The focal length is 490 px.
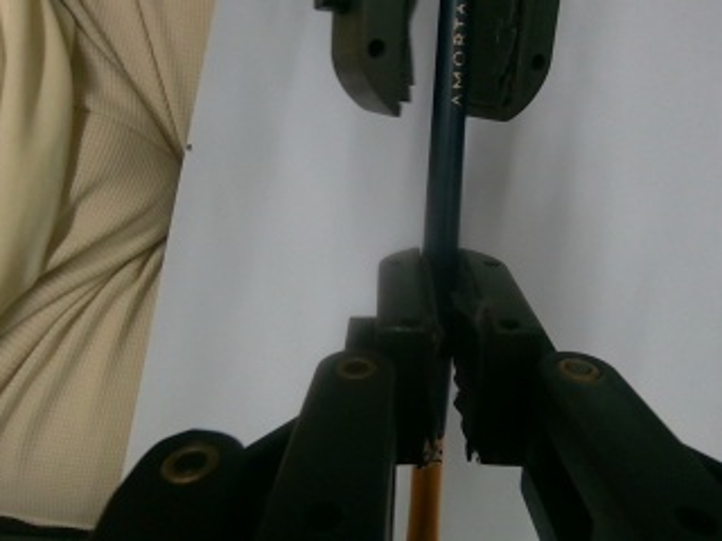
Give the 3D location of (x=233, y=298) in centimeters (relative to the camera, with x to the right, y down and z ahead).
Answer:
(-5.4, 1.2, 21.3)

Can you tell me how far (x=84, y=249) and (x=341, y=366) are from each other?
0.237 metres

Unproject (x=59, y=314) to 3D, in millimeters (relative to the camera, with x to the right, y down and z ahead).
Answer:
(-154, 23, 261)

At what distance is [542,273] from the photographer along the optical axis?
229 mm

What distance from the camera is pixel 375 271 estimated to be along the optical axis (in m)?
0.221

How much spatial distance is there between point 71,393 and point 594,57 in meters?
0.317

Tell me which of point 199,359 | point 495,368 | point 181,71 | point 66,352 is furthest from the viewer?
point 181,71

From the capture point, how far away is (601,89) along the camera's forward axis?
238 millimetres

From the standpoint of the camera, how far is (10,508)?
0.273 metres

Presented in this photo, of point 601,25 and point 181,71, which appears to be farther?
point 181,71

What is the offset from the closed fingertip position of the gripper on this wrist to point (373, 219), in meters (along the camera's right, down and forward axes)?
(-0.009, -0.029, 0.110)

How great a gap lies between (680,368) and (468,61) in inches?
8.76

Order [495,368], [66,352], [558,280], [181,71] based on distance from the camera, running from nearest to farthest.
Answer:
[495,368] < [558,280] < [66,352] < [181,71]

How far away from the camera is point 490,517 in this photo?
219mm

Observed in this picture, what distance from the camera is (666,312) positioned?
0.768 ft

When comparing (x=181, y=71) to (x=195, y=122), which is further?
(x=181, y=71)

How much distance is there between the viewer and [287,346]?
0.214m

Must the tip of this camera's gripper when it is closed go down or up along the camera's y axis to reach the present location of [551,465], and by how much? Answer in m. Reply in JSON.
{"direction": "down", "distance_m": 0.021}

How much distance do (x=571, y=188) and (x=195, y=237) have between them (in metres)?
0.176

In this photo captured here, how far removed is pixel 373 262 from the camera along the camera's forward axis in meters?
0.221

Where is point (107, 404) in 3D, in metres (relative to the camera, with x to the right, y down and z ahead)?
(-0.133, 0.070, 0.265)

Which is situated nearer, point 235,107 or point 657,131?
point 235,107

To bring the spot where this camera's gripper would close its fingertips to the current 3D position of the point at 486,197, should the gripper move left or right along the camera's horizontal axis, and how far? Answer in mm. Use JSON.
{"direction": "right", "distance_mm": 44}

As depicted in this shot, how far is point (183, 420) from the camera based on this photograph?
0.207 meters

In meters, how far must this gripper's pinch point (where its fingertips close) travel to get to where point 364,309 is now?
0.108

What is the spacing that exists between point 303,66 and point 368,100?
0.144 metres

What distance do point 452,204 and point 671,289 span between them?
0.201 metres
